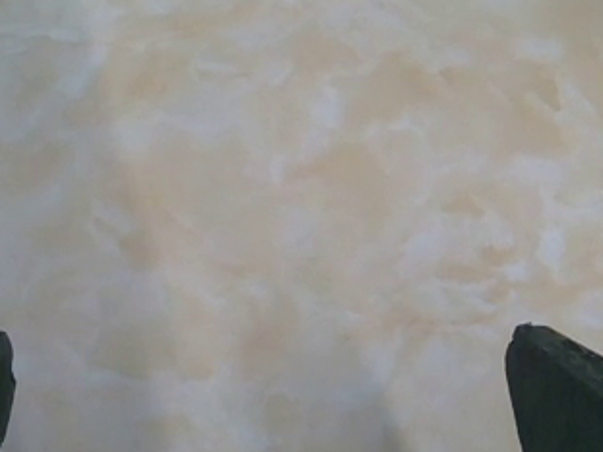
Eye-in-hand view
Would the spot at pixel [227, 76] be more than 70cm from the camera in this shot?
no

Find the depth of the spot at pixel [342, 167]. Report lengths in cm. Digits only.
25.9

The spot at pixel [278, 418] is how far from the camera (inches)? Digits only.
8.5

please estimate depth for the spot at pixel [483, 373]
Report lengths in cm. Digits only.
22.2

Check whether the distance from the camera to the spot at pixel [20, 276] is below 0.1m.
no

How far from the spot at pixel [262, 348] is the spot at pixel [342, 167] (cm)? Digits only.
6.5

